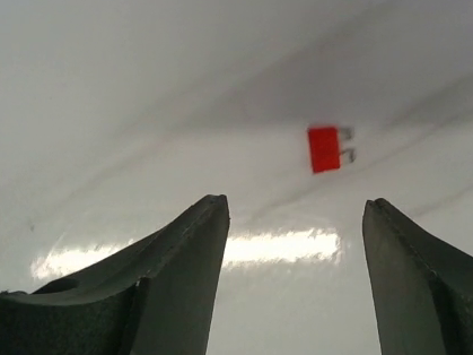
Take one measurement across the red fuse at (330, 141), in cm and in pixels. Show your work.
Physical span: about 1.8 cm
Edges: (328, 126), (334, 169)
Span in pixels = sqrt((334 - 328)^2 + (169 - 126)^2) = 43 px
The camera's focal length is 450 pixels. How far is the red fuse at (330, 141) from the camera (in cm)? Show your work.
Depth = focal length * physical span / span in pixels = 450 * 1.8 / 43 = 18.8 cm
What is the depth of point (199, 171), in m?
0.19
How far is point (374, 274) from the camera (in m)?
0.13
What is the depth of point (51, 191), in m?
0.19
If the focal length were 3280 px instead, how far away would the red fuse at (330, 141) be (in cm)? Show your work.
Depth = focal length * physical span / span in pixels = 3280 * 1.8 / 43 = 137.3 cm
